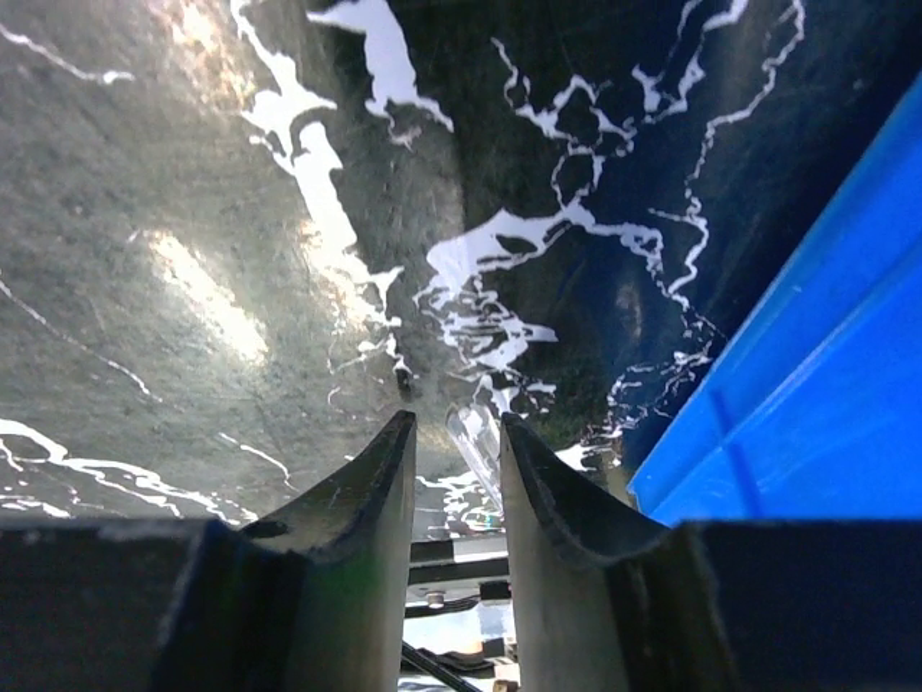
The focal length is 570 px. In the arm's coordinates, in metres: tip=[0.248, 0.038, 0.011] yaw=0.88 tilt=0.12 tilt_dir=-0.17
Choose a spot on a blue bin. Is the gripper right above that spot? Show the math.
Blue bin: at (807, 389)
Where the gripper would land: (458, 405)
Offset right in the picture ≈ 0.063 m
Offset up in the picture ≈ 0.046 m
Picture right, in the arm's axes = (cos(yaw), sin(yaw)) = (cos(0.88), sin(0.88)) = (0.637, 0.771)
Picture up, in the arm's axes = (-sin(yaw), cos(yaw)) = (-0.771, 0.637)
Move = offset right * picture right + offset up * picture up = 0.063 * (0.637, 0.771) + 0.046 * (-0.771, 0.637) = (0.005, 0.078) m
New position = tip + move = (0.248, 0.038) + (0.005, 0.078) = (0.253, 0.116) m
Distance to move = sqrt(0.005^2 + 0.078^2) = 0.078 m
Lined up (within 0.02 m)? 0.078 >= 0.02, so no
